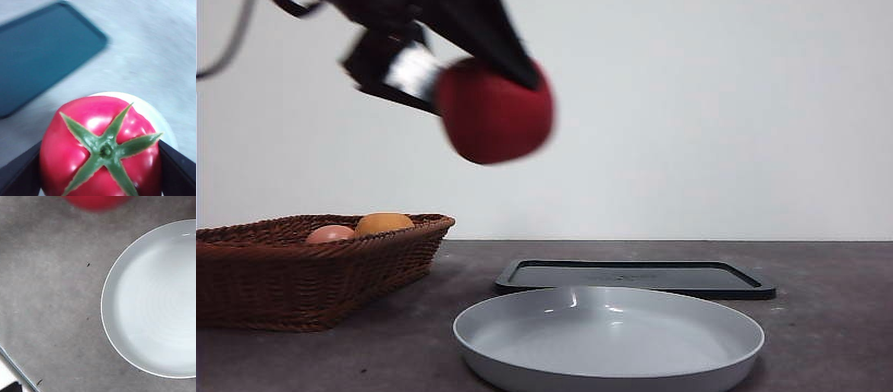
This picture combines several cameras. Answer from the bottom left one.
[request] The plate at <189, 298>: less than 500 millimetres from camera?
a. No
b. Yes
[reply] b
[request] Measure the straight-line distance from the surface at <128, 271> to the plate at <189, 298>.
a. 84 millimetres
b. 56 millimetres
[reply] a
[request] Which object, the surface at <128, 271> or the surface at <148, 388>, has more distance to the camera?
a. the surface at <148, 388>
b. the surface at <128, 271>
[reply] b
